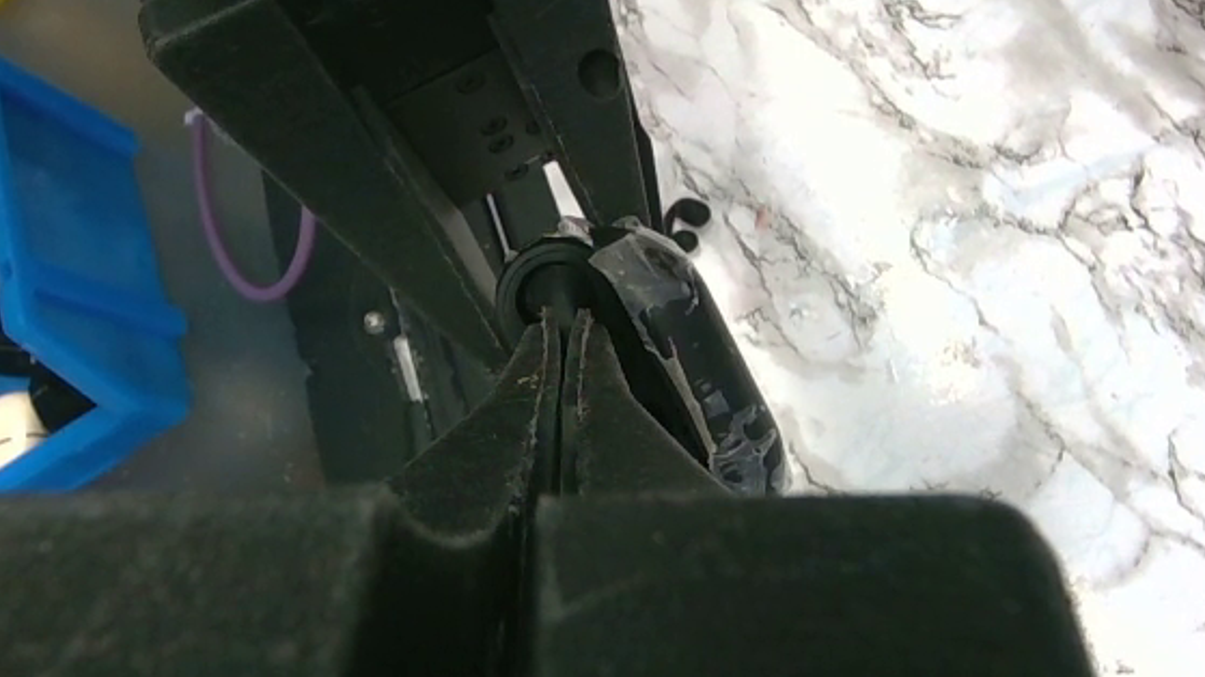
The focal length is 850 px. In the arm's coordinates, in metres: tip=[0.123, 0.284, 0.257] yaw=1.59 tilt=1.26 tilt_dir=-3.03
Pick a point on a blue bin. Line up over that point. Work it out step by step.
Blue bin: at (85, 305)
Where the gripper would land: (757, 475)
Error right in the image ≈ -0.309 m
Error up in the image ≈ 0.085 m
Image right, in the arm's axes = (cos(yaw), sin(yaw)) = (cos(1.59), sin(1.59)) = (-0.019, 1.000)
Image up, in the arm's axes = (-sin(yaw), cos(yaw)) = (-1.000, -0.019)
Move = error right · image right + error up · image up = -0.309 · (-0.019, 1.000) + 0.085 · (-1.000, -0.019) = (-0.079, -0.311) m
Goal = tip + move = (0.123, 0.284) + (-0.079, -0.311) = (0.044, -0.027) m
Distance to move = √((-0.079)² + (-0.311)²) = 0.321 m
Already lined up (within 0.02 m)? 0.321 ≥ 0.02, so no
